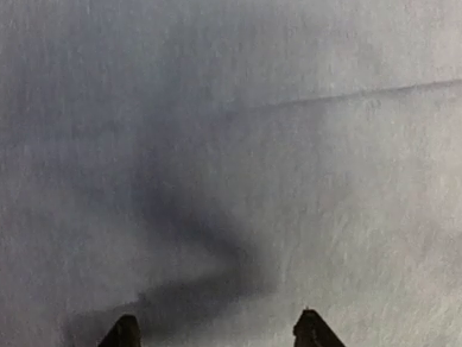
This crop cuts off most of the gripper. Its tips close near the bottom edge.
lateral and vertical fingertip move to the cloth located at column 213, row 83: left: 0.2 cm; up: 5.3 cm
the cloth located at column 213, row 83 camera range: 10.0 cm
